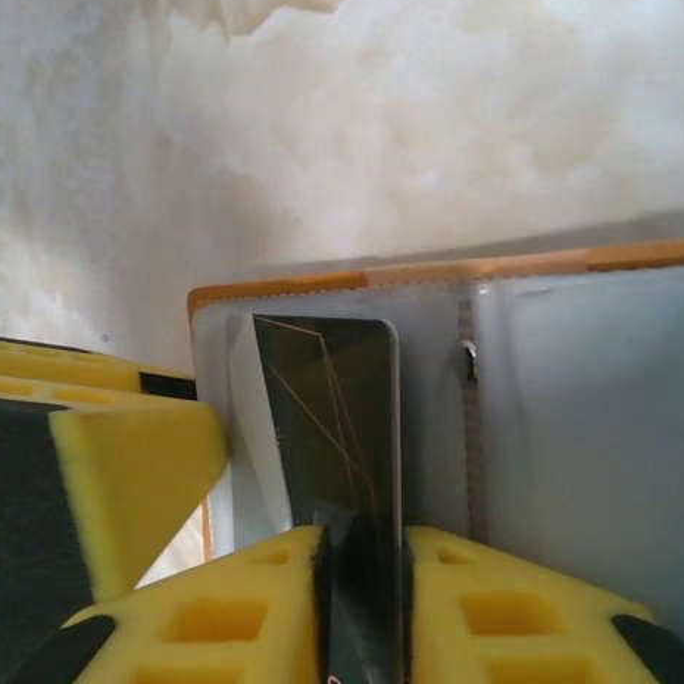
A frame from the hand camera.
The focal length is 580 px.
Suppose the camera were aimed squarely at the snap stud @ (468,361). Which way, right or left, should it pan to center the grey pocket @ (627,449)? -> Right
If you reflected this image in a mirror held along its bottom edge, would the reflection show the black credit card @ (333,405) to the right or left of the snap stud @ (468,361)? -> Left
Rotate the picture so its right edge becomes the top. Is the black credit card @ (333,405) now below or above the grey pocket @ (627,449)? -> Below
